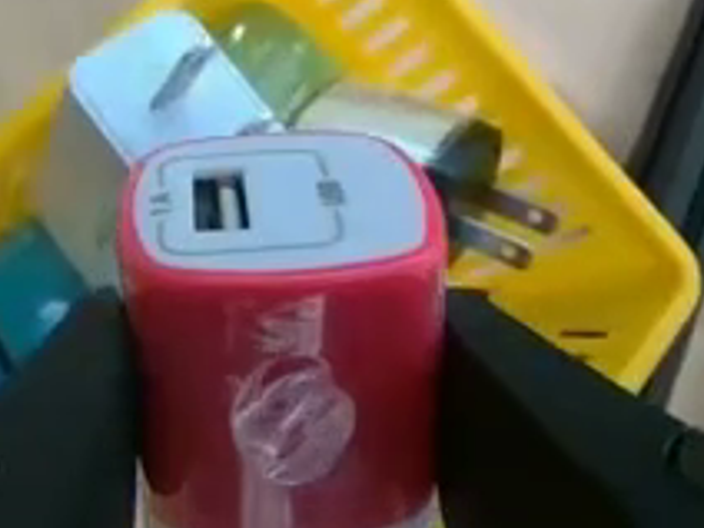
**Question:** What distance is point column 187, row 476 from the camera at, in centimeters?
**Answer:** 9.7

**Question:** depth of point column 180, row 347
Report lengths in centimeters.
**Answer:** 9.1

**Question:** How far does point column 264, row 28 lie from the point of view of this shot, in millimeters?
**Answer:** 210

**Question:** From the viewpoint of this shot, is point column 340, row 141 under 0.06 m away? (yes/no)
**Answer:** No

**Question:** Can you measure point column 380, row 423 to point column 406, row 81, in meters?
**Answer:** 0.136

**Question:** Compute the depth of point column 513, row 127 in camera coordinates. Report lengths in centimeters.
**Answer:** 21.8

